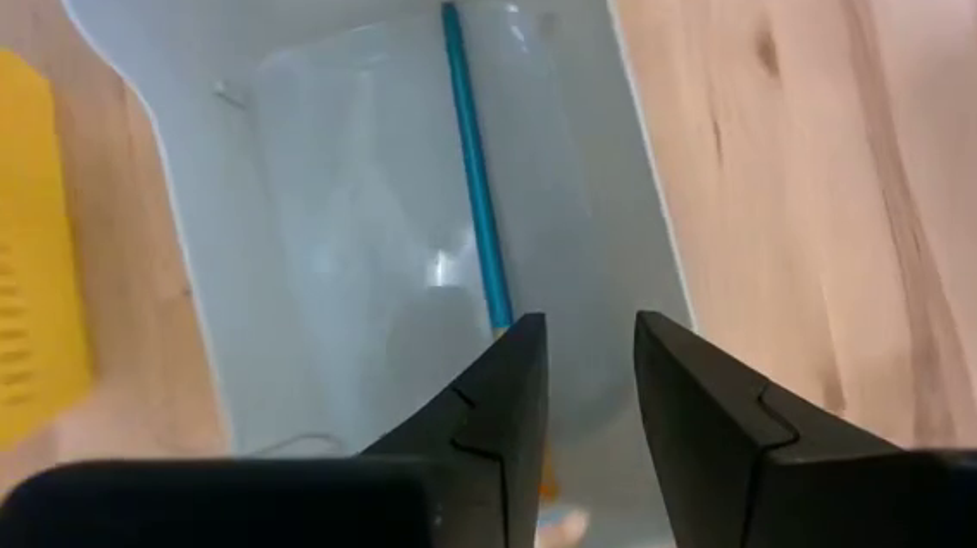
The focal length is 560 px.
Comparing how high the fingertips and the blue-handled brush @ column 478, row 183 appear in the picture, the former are lower.
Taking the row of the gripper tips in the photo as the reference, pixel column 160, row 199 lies above it.
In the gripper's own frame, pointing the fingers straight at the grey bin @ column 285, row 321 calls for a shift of 11cm left and 4cm down.
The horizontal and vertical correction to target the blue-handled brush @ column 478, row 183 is 4cm left and 0cm up.
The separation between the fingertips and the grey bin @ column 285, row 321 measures 15cm.
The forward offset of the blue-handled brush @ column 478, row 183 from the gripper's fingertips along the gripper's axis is 12cm.
